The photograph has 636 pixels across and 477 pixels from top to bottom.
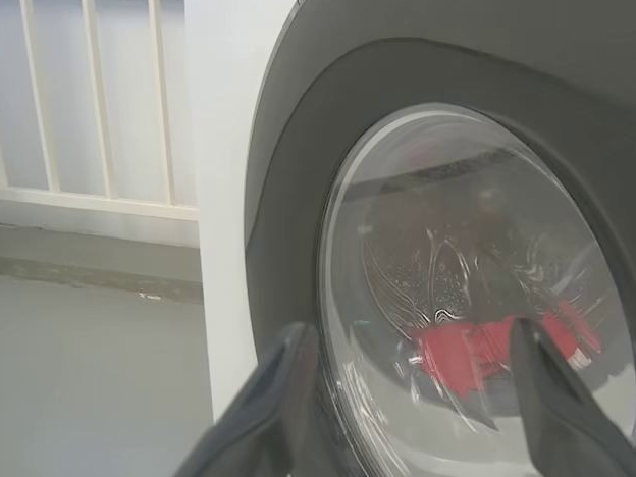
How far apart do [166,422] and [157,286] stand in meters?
0.539

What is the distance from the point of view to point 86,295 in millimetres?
1502

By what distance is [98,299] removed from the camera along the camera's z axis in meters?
1.477

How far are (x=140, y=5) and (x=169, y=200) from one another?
0.464 metres

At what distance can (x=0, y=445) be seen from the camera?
93.1 cm

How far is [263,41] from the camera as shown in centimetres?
43.4

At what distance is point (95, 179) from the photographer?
143.7 centimetres

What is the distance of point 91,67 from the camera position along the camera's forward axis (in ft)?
4.211

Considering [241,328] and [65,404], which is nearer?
[241,328]

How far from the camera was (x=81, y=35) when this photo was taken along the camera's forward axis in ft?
4.125

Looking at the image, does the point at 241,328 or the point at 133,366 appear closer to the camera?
the point at 241,328

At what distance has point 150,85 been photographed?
1.273m

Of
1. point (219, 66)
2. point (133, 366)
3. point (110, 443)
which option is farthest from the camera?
point (133, 366)

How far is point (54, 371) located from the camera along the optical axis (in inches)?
45.35

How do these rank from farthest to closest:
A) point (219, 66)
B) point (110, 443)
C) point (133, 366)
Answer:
1. point (133, 366)
2. point (110, 443)
3. point (219, 66)

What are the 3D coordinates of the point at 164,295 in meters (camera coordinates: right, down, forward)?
(-0.409, 0.155, 1.443)

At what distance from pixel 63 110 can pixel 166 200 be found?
324mm

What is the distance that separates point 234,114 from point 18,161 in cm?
123.4

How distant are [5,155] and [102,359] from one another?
660mm

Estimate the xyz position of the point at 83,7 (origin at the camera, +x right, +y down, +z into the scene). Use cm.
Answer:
(-52.1, -51.9, 121.7)

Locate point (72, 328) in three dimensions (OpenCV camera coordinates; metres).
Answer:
(-0.588, 0.221, 1.319)

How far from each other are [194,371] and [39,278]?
0.694 metres
